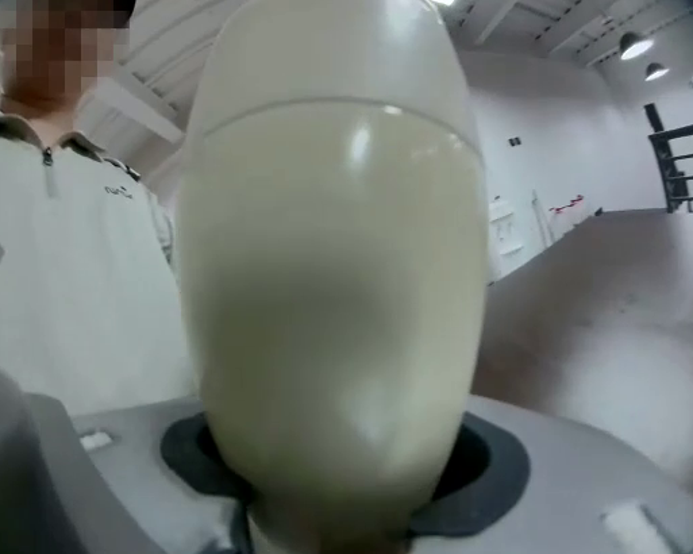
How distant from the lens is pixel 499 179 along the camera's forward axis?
168.1 centimetres

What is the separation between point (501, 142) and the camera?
163.0 cm

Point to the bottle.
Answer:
(332, 283)

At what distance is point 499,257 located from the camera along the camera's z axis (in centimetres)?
150.3

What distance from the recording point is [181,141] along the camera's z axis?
1388 mm

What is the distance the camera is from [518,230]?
142.0 centimetres

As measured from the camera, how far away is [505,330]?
0.355m

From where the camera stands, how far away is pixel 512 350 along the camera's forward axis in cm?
30.0

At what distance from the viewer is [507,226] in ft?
4.684
